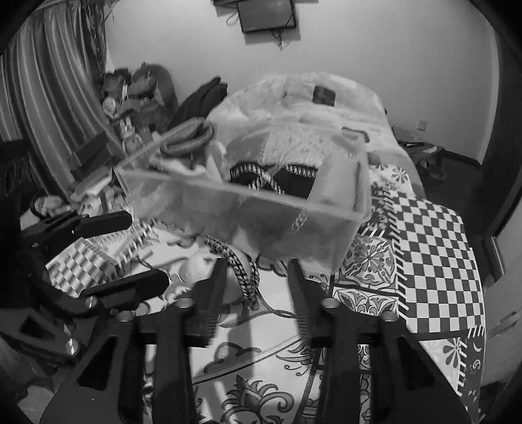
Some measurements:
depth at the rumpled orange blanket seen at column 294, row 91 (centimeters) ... 63.4
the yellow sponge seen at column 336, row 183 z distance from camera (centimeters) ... 13.1
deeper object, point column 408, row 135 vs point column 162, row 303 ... point column 408, row 135
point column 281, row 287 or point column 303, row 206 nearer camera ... point column 303, row 206
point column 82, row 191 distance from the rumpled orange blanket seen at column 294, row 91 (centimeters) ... 102.1
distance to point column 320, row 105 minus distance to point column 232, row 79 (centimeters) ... -75.4
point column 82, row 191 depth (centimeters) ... 68.5
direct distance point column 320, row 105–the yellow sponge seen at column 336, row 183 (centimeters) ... 61.8
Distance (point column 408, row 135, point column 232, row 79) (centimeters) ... 141.7
